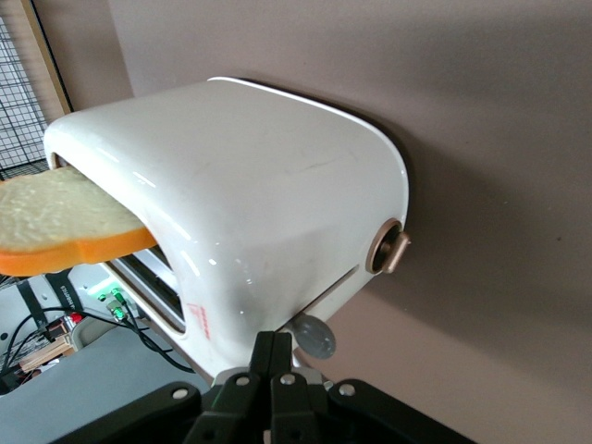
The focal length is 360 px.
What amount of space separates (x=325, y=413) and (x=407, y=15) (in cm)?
21.4

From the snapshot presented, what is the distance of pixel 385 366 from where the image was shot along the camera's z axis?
0.35 meters

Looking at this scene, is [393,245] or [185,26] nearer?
[393,245]

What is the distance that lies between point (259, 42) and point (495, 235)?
230 millimetres

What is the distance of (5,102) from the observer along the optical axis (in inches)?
27.45

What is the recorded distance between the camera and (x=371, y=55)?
231 mm

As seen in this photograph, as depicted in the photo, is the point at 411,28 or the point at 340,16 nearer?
the point at 411,28

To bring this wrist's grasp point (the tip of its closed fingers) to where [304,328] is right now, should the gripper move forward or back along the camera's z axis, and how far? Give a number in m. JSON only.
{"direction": "forward", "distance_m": 0.019}

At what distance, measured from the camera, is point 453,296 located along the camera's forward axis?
26.6cm

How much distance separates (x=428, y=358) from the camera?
310mm

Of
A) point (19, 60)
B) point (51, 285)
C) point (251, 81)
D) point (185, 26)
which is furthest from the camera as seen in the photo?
point (51, 285)

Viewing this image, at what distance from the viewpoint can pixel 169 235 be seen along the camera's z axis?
0.16 meters

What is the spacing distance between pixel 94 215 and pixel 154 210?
0.174 feet

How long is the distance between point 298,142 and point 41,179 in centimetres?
16.2

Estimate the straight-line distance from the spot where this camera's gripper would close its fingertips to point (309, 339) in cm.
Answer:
2.3

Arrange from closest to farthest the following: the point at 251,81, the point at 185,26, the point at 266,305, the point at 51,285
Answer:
the point at 266,305
the point at 251,81
the point at 185,26
the point at 51,285

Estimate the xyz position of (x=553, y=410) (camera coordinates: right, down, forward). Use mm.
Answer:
(179, 132, 249)

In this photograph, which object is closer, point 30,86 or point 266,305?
point 266,305

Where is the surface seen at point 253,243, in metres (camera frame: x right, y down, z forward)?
(-0.020, 0.009, 0.157)

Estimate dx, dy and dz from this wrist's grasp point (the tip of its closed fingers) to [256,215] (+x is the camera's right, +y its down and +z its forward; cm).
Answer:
(-1.0, -5.6, 0.7)

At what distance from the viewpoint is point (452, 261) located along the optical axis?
0.834 feet

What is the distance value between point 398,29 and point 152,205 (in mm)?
175

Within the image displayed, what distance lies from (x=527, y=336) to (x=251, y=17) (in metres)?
0.31

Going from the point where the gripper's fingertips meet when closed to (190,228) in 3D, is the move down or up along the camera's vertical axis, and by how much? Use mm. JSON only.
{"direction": "up", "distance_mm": 51}

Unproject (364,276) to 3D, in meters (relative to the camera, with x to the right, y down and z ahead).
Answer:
(0.042, 0.035, 0.234)

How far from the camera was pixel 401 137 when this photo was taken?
0.790 ft

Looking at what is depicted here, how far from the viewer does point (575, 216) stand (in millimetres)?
192
